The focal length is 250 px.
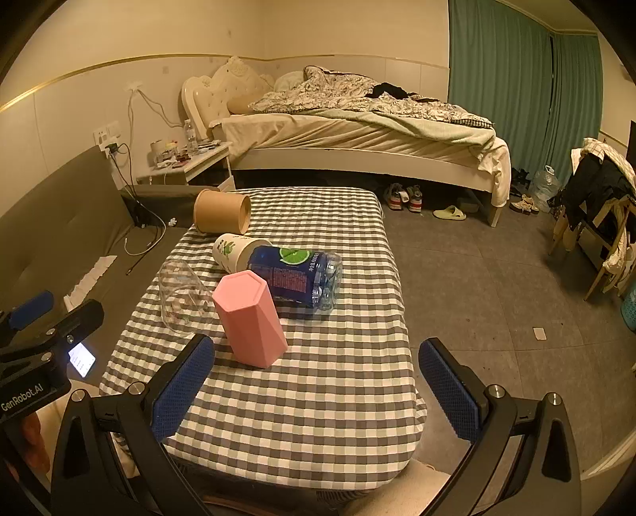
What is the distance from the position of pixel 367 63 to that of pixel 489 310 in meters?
2.643

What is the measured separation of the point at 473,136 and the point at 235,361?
151.4 cm

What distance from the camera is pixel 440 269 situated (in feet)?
3.596

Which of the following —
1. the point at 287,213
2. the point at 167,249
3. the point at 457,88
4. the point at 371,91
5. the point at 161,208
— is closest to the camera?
the point at 287,213

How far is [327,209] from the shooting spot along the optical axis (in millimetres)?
500

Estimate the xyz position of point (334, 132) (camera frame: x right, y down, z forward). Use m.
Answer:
(0.098, -0.777, 1.263)

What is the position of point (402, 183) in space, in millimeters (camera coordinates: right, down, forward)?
(577, -569, 1539)

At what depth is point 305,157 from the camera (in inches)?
54.22

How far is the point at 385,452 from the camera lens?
176mm

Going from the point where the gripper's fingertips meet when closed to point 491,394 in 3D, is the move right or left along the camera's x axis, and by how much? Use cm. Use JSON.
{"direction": "right", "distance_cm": 5.8}

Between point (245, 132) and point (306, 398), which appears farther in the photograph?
point (245, 132)

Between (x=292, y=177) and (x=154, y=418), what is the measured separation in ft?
6.076

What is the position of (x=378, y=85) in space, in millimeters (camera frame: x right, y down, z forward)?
(471, -1422, 1487)

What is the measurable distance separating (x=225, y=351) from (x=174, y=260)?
0.221 meters

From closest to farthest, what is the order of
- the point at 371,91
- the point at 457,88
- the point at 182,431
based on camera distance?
the point at 182,431 < the point at 371,91 < the point at 457,88

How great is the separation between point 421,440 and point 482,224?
145.0 cm

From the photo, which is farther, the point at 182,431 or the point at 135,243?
the point at 135,243

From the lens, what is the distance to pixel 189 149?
1.084 m

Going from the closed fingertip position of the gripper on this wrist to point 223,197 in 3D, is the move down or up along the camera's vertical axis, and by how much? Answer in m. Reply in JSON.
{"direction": "up", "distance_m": 0.159}

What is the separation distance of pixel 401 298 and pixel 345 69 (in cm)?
280.9

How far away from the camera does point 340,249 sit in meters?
0.401

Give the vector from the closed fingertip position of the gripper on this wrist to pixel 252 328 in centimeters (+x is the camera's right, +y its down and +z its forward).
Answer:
(-6.0, 1.9, 8.3)

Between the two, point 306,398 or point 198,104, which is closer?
point 306,398

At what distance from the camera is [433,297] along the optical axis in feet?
3.170

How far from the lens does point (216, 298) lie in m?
0.206

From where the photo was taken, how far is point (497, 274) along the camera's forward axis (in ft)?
3.437

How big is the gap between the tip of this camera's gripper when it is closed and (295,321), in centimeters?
17.6
